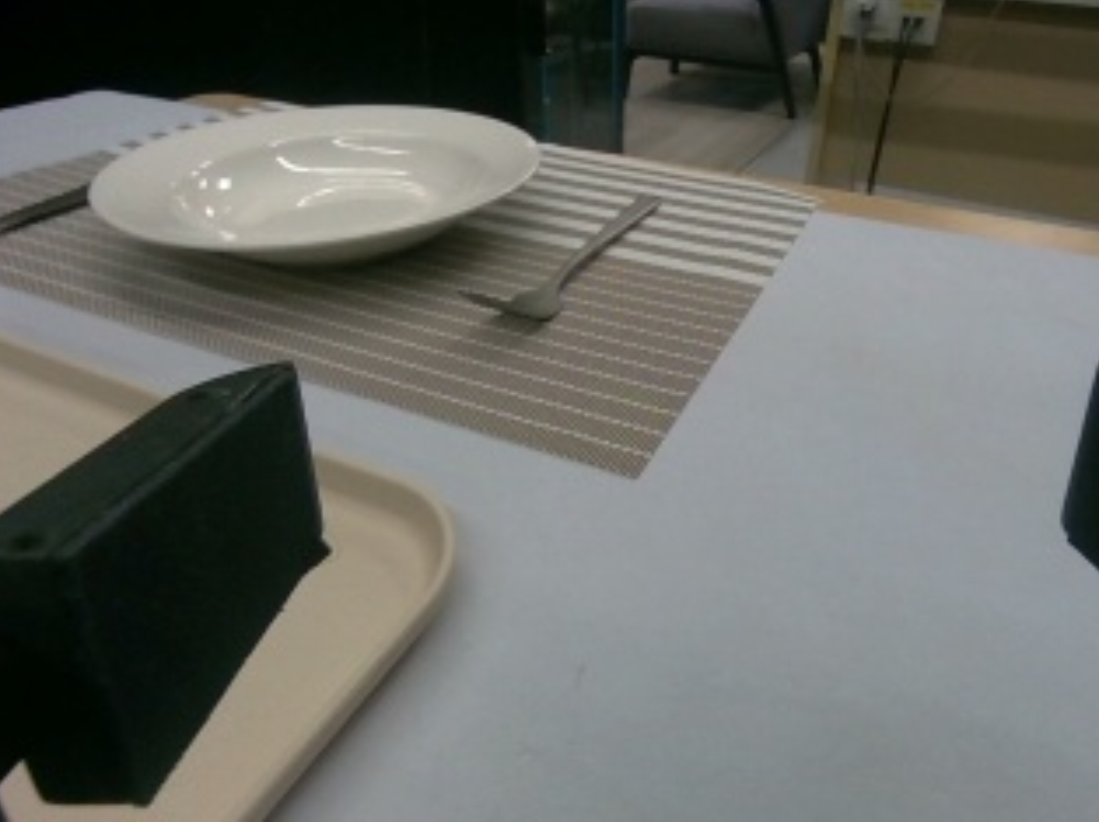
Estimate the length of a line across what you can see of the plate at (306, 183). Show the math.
Real size ≈ 19.8 cm
Opposite edges: (92, 185), (516, 185)
Apparent size = 516 − 92 = 424 px
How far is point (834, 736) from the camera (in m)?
0.17
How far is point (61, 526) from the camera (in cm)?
5.7
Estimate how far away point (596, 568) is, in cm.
21.4
